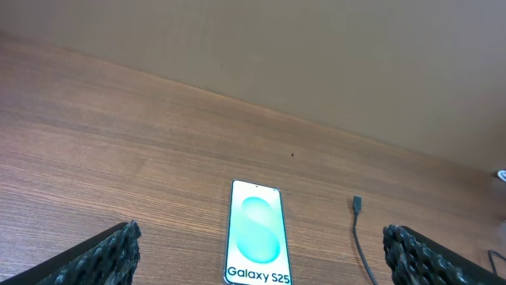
Along where the gripper points, the separation between its tips and the phone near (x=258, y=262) is 12.2cm.
From the hand camera's perspective, the phone is offset from the gripper centerline by 15.8cm down.
The side offset from the fingertips to the phone works out to 0.8cm left.
